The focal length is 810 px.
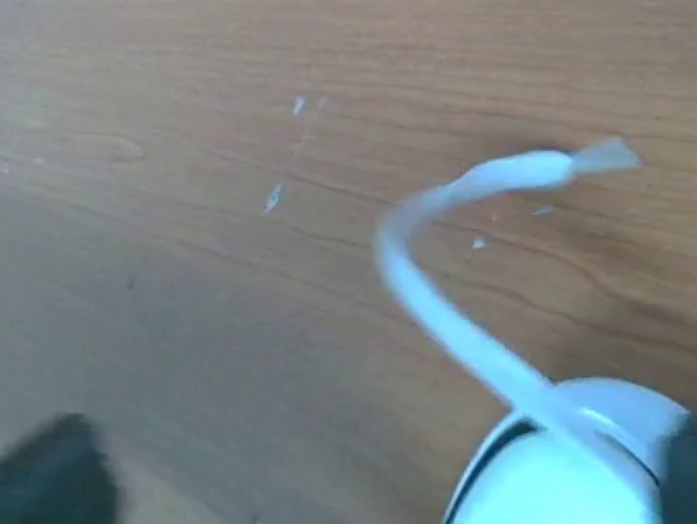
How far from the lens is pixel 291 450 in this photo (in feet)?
0.990

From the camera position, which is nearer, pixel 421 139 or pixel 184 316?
pixel 421 139

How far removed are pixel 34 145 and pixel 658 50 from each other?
1.206 feet

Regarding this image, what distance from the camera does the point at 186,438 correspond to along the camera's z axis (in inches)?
13.50

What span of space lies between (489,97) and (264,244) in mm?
112

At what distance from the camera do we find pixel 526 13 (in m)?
0.255

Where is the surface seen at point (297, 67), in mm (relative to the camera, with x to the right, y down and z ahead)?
(-21, -80, 326)

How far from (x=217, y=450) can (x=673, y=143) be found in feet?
0.684

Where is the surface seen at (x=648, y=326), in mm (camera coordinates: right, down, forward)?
(81, 17, 219)

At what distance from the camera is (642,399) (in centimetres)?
19.2

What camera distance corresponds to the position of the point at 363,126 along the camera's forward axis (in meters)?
0.297

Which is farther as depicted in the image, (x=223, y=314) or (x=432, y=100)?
(x=223, y=314)

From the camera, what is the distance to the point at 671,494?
0.088m

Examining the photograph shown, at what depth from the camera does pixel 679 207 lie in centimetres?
21.6

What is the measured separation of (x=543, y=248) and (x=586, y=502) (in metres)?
0.081

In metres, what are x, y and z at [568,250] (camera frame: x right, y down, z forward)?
(0.065, -0.004, 0.237)

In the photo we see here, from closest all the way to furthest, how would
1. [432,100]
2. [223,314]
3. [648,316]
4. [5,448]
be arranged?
[648,316] < [432,100] < [223,314] < [5,448]

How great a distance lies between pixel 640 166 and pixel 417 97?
0.087 meters

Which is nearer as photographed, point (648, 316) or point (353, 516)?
point (648, 316)

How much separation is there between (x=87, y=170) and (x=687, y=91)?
0.311m

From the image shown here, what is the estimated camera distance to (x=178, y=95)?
14.94 inches

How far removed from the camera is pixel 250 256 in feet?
1.082

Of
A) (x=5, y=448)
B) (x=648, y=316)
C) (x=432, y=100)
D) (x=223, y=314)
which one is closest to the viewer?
(x=648, y=316)
